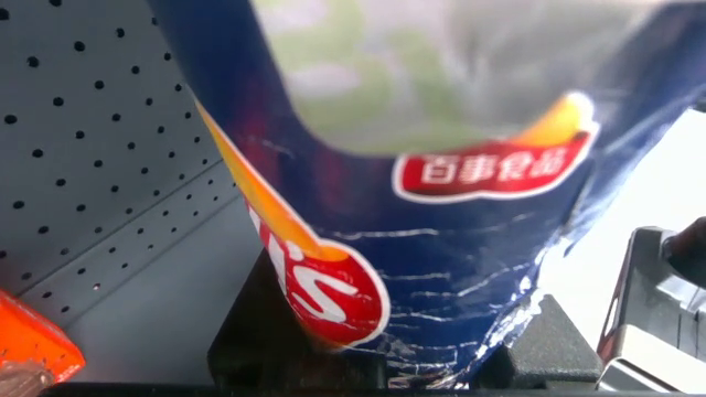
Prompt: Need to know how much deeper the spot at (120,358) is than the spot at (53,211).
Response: Something like 1.5 inches.

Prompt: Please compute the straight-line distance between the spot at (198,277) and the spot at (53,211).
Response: approx 4.8 inches

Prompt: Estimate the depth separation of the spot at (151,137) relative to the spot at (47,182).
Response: The spot at (151,137) is 1.7 inches farther back.

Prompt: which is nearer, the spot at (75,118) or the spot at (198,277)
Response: The spot at (75,118) is closest.

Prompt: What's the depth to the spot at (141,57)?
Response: About 9.2 inches from the camera.

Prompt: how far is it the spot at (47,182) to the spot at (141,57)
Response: They're about 3.8 inches apart.

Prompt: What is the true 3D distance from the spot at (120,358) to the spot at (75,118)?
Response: The distance is about 7.0 inches.

